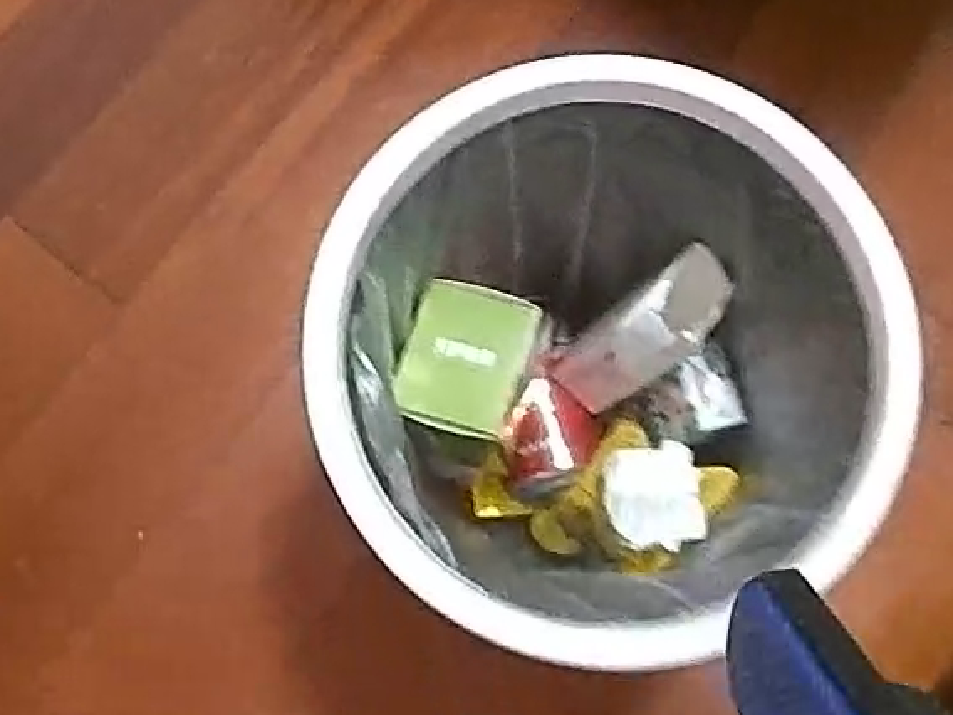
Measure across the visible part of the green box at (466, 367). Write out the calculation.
Real size ≈ 7.0 cm
Opposite edges: (445, 434), (491, 290)
Apparent size = √((491 − 445)² + (434 − 290)²) = 151 px
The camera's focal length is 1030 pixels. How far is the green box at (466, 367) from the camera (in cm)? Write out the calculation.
Distance from the camera = focal length × real size / apparent size = 1030 × 7.0 / 151 = 47.7 cm
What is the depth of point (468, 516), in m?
0.56
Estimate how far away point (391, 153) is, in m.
0.39
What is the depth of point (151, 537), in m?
0.61
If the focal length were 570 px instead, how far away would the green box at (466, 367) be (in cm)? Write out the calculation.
Distance from the camera = focal length × real size / apparent size = 570 × 7.0 / 151 = 26.4 cm
